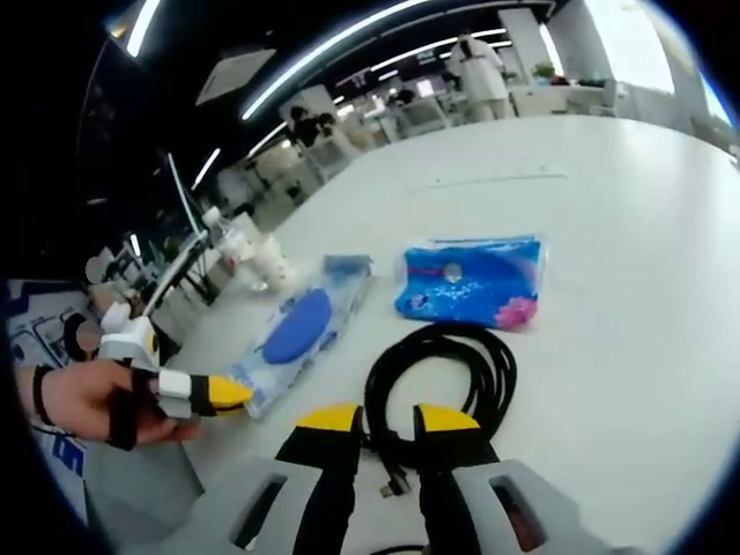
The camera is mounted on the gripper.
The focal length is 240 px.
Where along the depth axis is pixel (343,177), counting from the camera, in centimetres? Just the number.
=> 80.4
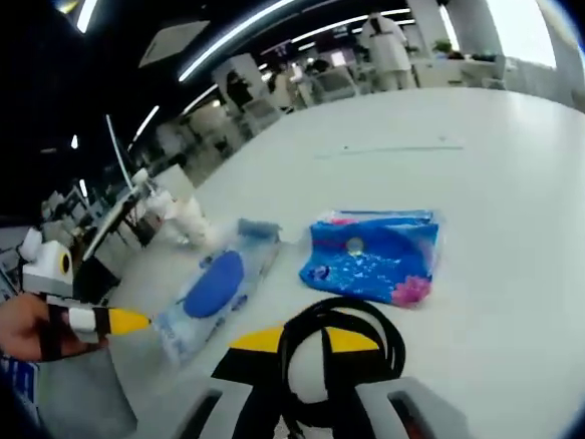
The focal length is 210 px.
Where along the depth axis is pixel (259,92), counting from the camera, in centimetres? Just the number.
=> 289.2
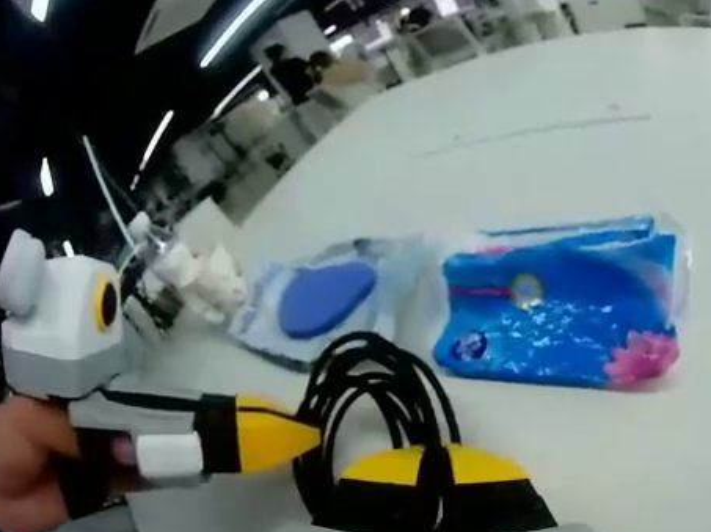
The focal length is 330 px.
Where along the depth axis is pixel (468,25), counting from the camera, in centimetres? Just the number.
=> 194.9
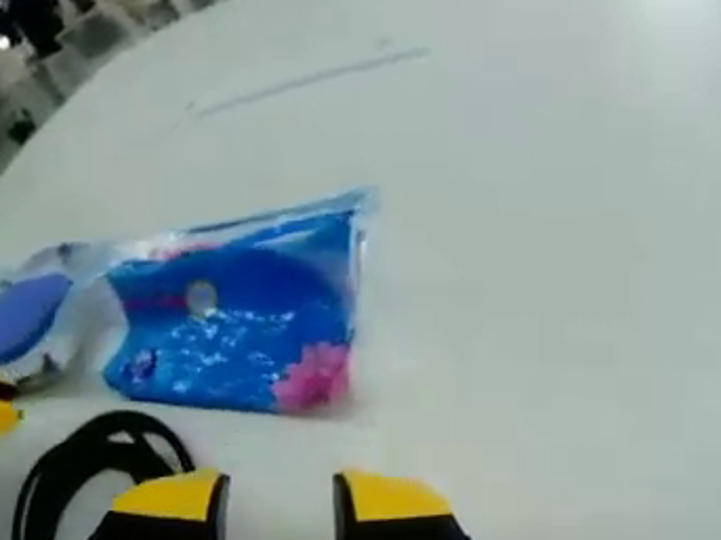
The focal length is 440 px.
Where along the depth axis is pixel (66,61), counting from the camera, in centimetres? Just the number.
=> 224.0
